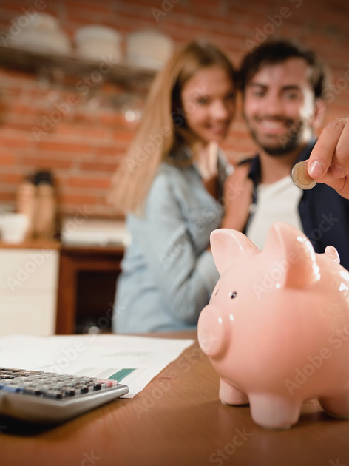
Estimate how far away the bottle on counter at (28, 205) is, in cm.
208.8
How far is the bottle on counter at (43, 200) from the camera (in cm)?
213.7
